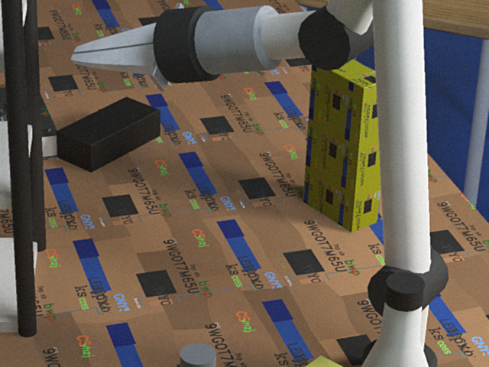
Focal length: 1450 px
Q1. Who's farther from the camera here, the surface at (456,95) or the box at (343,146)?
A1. The surface at (456,95).

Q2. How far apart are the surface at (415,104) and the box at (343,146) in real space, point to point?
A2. About 36 centimetres.

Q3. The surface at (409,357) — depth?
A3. About 114 centimetres.

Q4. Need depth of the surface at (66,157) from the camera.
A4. About 174 centimetres.

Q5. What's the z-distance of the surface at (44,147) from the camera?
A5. About 174 centimetres.

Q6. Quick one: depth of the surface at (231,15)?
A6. About 133 centimetres.

